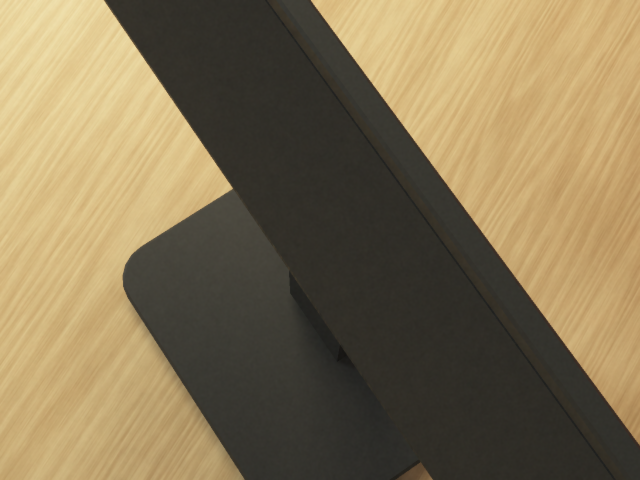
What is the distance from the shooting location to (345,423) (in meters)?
0.73

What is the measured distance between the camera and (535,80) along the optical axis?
31.62 inches

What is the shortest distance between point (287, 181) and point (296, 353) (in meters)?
0.30

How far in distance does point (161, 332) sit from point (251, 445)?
9.4 centimetres

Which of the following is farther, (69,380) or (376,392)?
(69,380)

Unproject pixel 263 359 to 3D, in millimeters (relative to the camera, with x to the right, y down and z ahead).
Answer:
(-37, 78, 737)

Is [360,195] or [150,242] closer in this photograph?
[360,195]

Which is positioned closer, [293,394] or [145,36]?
[145,36]

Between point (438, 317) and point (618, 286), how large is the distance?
0.44 meters

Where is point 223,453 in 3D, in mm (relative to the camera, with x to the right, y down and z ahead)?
(-62, 137, 730)

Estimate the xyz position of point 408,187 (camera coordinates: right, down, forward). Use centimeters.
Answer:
(2.4, -1.4, 30.4)

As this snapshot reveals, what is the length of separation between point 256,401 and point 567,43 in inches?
13.27

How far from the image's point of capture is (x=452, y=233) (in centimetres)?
29.6

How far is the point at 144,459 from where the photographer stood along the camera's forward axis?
729mm

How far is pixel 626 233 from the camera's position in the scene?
2.538 ft

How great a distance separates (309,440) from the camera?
0.72 m

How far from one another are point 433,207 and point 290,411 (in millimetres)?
449

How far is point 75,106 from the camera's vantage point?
2.604 ft

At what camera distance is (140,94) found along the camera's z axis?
79.7 cm

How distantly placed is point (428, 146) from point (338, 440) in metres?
0.21

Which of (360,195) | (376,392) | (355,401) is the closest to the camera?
(360,195)

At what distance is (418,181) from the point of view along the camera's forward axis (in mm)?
299

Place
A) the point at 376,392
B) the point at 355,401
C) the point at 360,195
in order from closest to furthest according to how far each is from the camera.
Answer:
the point at 360,195
the point at 376,392
the point at 355,401
